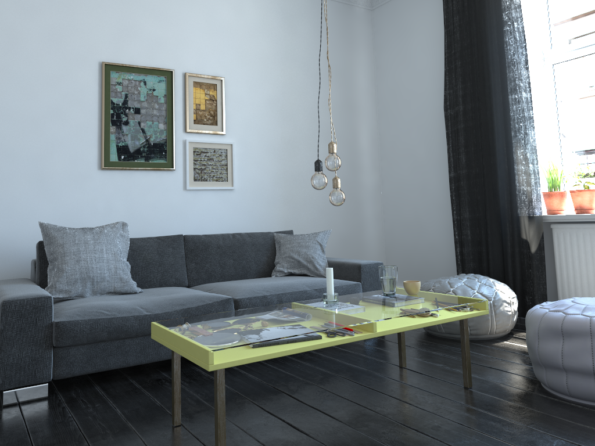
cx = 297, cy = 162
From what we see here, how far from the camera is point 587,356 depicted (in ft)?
6.90

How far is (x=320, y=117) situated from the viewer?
4.92 metres

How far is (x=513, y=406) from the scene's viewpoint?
6.99 ft

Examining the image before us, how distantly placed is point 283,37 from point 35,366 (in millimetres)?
3382

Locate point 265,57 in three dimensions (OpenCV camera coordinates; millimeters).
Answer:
(-288, -950, 4657)

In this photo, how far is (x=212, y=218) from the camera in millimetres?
4203

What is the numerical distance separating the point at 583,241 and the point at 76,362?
3.26m

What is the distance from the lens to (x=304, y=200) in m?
4.71

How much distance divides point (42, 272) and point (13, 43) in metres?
1.60

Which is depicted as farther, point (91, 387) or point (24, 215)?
point (24, 215)

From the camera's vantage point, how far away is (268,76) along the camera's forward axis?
4.65m

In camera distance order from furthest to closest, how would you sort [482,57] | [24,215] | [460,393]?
[482,57] > [24,215] > [460,393]

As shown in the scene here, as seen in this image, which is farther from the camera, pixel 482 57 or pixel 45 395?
pixel 482 57

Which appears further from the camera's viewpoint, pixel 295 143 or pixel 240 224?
pixel 295 143

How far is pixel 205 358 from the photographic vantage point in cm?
165

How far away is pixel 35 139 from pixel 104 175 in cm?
52

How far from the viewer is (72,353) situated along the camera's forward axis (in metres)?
2.49

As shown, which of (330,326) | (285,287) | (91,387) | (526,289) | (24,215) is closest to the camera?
(91,387)

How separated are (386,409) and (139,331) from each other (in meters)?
1.30

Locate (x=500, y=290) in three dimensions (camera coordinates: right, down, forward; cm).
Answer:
(131, 83, 330)

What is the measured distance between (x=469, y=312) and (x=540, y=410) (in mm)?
458

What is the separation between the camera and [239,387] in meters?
2.50

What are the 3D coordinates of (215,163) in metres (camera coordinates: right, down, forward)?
(-0.68, 0.01, 4.27)
